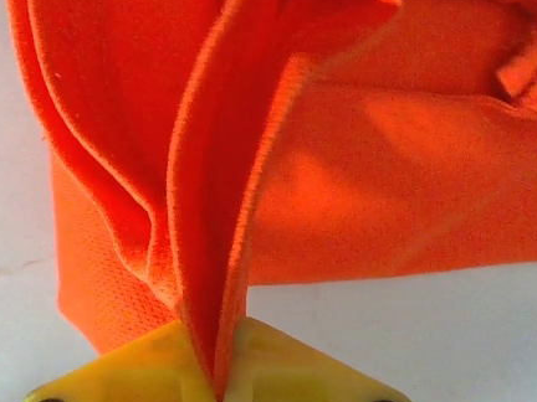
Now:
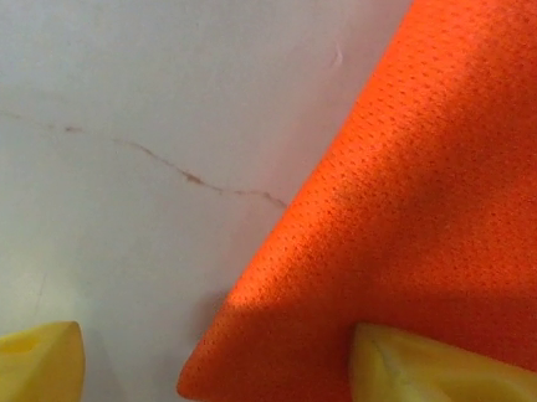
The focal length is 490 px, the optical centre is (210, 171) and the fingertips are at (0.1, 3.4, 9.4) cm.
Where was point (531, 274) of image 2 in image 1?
[298, 213]
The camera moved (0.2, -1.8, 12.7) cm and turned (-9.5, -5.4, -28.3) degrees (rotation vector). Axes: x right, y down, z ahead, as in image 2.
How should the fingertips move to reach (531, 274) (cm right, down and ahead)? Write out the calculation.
Match in image 1: (298, 213)
Lens distortion: small
With the camera's turn undone = (298, 213) rotated by (9.5, 5.4, 28.3) degrees = (333, 183)
Parallax in x = 333 - 531 = -198 px
Pixels from centre = 333 - 210 = 123 px
Depth = (focal length * move right - pixels from centre * move ahead) / parallax = (490 * 0.2 - 123 * 12.7) / (-198) = (98 - 1562.1) / (-198) = -1464.1 / (-198) = 7.4 cm
Right of the camera = (x - centre x) * depth / focal length = (531 - 210) * 7.4 / 490 = 4.8 cm
Down from the camera = (y - centre y) * depth / focal length = (274 - 171) * 7.4 / 490 = 1.6 cm
Offset = (right, down, depth) - fingertips = (4.8, 1.6, 7.4) - (0.1, 3.4, 9.4) = (4.7, -1.8, -2.0) cm
Would closing now pinch that exact spot? no
